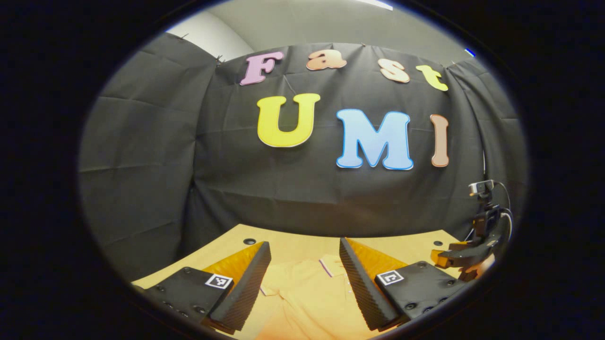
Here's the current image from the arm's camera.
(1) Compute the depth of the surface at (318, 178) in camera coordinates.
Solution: roughly 71.5 centimeters
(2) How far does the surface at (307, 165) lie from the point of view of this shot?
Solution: roughly 72.8 centimeters
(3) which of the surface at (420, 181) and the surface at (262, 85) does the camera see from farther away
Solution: the surface at (262, 85)
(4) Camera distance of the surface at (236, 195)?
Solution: roughly 80.7 centimeters
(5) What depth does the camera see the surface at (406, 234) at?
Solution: roughly 61.2 centimeters
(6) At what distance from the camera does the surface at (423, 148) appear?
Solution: roughly 57.0 centimeters
